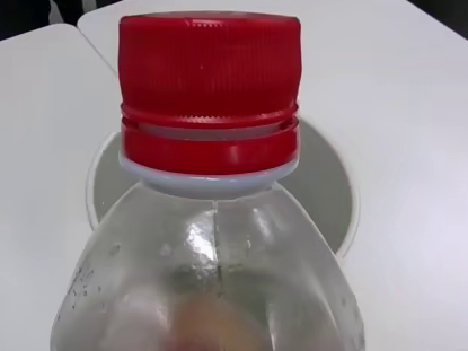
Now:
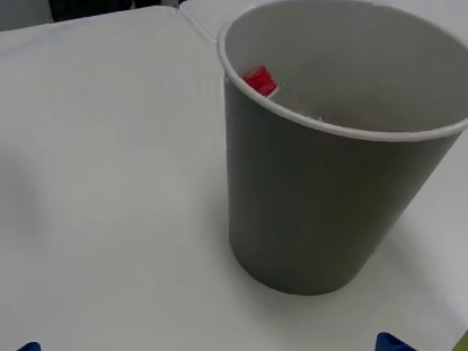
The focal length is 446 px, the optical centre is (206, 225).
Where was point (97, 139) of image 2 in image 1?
[1, 210]
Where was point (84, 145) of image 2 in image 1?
out of view
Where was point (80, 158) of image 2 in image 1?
out of view
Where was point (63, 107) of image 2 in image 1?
out of view
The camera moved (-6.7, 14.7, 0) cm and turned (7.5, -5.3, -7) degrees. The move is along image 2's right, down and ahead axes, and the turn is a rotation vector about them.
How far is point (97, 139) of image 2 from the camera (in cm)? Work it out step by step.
Same point in image 1: (1, 210)
Lens distortion: small
Corrected for the turn = (1, 210) rotated by (-7.5, 5.3, 7) degrees = (49, 246)
Disparity in y = 246 − 139 = 107 px
Pixels from centre = 246 − 225 = 21 px
Depth = (focal length × move down − pixels from centre × move ahead) / disparity = (446 × 14.7 − 21 × 0) / 107 = (6556.2 − 0) / 107 = 6556.2 / 107 = 61.3 cm
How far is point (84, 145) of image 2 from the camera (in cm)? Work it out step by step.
Same point in image 1: out of view, so can't triangulate
Depth by eye ≈ 59.6 cm
